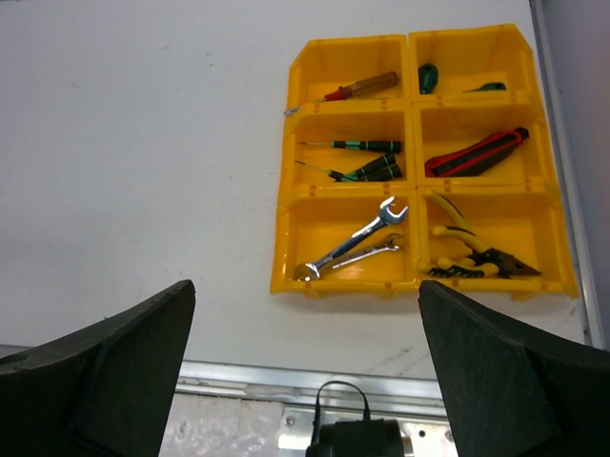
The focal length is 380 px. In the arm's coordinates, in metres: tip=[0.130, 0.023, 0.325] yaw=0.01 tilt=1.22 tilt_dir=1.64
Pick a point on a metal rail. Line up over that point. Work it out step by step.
Metal rail: at (287, 382)
Where the gripper would land: (349, 347)
Error right in the image ≈ -0.077 m
Error up in the image ≈ -0.039 m
Image right, in the arm's axes = (cos(yaw), sin(yaw)) = (cos(0.01), sin(0.01)) = (1.000, 0.010)
Image up, in the arm's axes = (-sin(yaw), cos(yaw)) = (-0.010, 1.000)
Move = error right * image right + error up * image up = -0.077 * (1.000, 0.010) + (-0.039) * (-0.010, 1.000) = (-0.077, -0.040) m
Goal = tip + move = (0.130, 0.023) + (-0.077, -0.040) = (0.053, -0.017) m
Distance to move = sqrt((-0.077)^2 + (-0.040)^2) = 0.087 m
Lined up before the move (within 0.02 m)? 0.087 >= 0.02, so no
